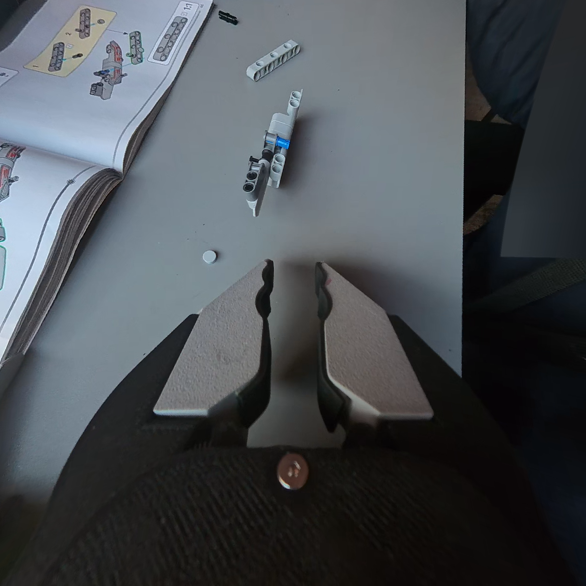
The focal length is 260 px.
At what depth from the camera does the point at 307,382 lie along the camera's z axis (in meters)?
0.15

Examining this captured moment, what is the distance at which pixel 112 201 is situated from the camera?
171 millimetres

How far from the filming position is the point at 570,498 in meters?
0.13

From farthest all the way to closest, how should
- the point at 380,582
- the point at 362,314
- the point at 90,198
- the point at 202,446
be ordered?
1. the point at 90,198
2. the point at 362,314
3. the point at 202,446
4. the point at 380,582

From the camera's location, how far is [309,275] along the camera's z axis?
0.543 feet

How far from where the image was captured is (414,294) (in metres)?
0.17

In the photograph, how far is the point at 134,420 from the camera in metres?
0.06

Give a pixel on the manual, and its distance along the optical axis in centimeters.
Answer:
(68, 111), 17.8 centimeters

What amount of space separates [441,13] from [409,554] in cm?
40.6

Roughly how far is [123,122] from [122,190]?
0.05 metres

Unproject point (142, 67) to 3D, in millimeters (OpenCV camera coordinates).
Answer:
(-117, -176, 203)

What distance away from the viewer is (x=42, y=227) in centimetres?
14.0

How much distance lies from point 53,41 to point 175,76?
0.10 m

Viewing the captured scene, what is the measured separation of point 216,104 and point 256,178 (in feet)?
0.34

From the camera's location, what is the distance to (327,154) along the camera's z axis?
19.4 centimetres

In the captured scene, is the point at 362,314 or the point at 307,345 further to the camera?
the point at 307,345

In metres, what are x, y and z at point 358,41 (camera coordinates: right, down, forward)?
(0.060, -0.229, 0.233)

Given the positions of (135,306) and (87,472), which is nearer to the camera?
(87,472)
